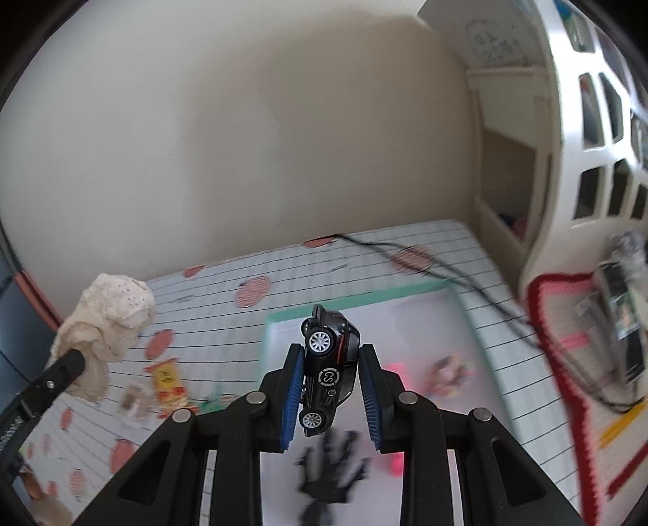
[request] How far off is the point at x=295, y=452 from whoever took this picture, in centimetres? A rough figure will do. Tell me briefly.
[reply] Looking through the camera, the point at x=295, y=452 is about 20 centimetres away.
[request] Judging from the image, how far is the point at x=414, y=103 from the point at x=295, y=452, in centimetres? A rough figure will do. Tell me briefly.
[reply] distance from the point at x=414, y=103 to the point at x=295, y=452 is roughly 55 centimetres
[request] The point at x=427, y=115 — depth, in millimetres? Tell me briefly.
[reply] The depth of the point at x=427, y=115 is 361 millimetres.
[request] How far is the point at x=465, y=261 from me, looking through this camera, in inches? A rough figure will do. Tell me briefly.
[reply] The depth of the point at x=465, y=261 is 13 inches.
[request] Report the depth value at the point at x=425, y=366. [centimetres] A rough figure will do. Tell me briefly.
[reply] Looking through the camera, the point at x=425, y=366 is about 23 centimetres away.
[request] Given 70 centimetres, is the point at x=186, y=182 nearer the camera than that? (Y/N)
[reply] Y
